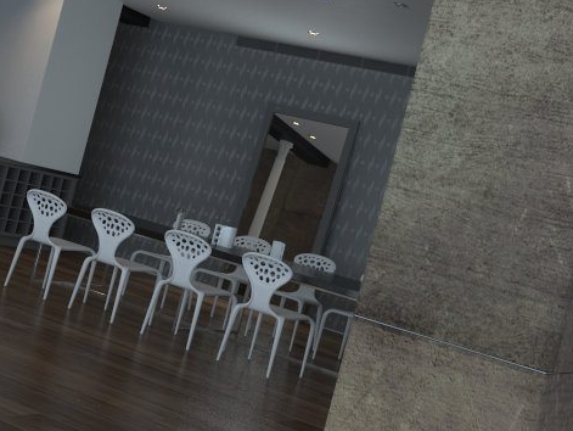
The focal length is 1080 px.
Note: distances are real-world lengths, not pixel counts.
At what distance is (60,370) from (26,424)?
1316 millimetres

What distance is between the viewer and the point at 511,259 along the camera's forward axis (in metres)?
2.51

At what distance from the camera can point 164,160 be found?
515 inches

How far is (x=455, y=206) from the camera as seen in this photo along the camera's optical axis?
259cm

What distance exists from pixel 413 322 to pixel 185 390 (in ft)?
13.3

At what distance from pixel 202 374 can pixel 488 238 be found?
4.81 metres

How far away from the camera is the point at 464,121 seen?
2604 mm

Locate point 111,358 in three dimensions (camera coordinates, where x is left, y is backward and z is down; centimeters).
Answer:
(110, -689, 90)

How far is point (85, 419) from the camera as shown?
5182 millimetres

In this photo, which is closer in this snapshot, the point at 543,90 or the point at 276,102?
the point at 543,90

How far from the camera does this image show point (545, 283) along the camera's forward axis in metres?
2.46

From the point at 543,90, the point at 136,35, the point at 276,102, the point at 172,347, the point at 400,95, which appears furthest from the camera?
the point at 136,35

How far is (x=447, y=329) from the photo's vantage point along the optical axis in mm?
2566

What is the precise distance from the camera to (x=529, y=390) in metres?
2.45

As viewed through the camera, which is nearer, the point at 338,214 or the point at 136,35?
the point at 338,214

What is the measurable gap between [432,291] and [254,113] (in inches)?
396

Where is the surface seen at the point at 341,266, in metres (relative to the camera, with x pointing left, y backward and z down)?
(-0.60, -11.75, 0.55)

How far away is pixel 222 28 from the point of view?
494 inches

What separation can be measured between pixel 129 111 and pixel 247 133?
1763mm

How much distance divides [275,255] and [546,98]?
646 centimetres

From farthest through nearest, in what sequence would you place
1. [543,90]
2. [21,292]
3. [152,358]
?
[21,292]
[152,358]
[543,90]

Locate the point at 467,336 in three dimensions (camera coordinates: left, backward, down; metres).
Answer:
(-0.43, -2.54, 0.29)
